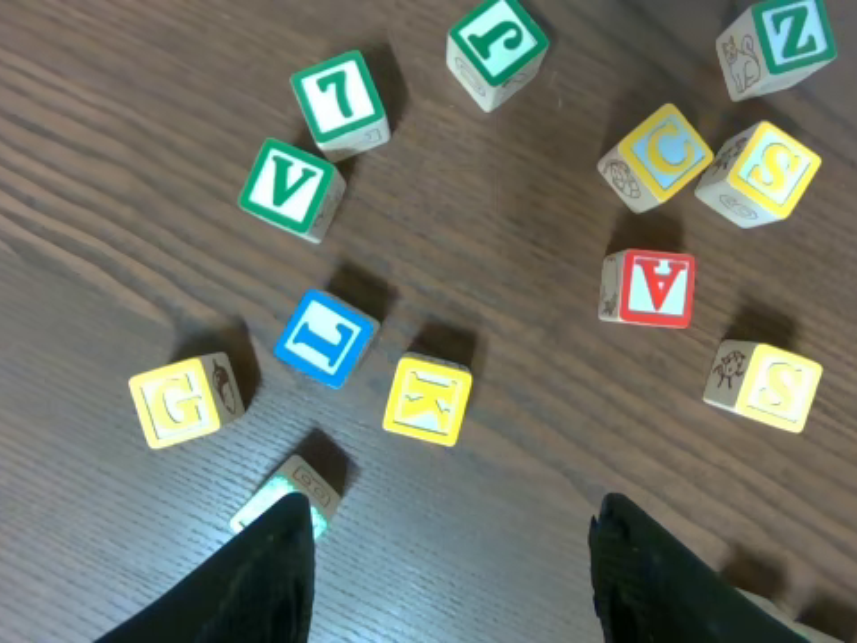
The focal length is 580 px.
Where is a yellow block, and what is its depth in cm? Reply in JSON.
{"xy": [431, 390], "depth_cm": 22.8}
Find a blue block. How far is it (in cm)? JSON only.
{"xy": [331, 331], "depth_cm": 22.7}
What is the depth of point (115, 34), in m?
0.253
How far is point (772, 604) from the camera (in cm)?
26.1
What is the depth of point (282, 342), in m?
0.227
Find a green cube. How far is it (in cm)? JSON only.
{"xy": [295, 184], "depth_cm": 22.6}
